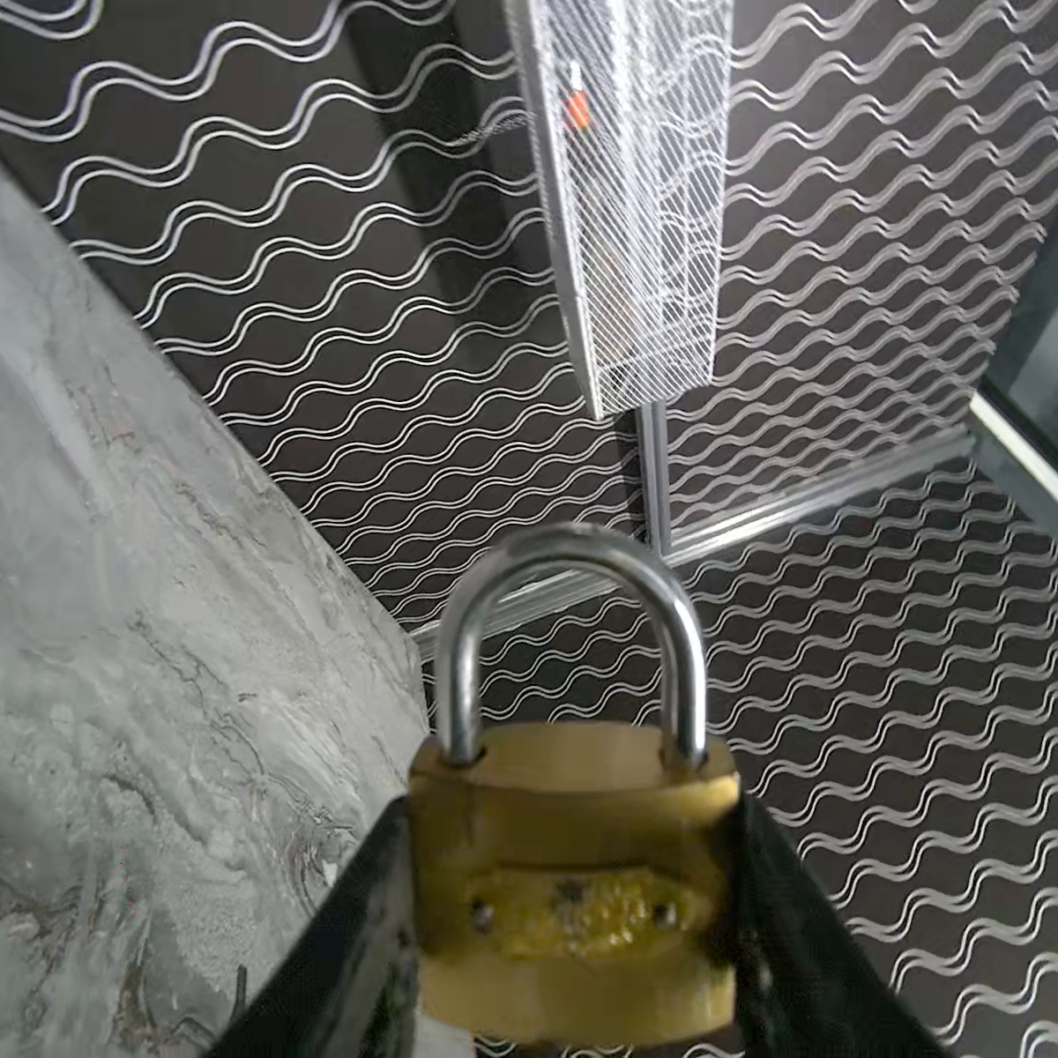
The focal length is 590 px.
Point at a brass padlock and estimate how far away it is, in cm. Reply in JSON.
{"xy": [570, 821], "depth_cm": 7.7}
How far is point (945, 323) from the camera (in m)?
0.801
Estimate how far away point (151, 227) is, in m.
0.422
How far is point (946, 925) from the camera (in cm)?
63.3
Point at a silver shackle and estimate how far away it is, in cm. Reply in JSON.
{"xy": [593, 548], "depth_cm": 8.1}
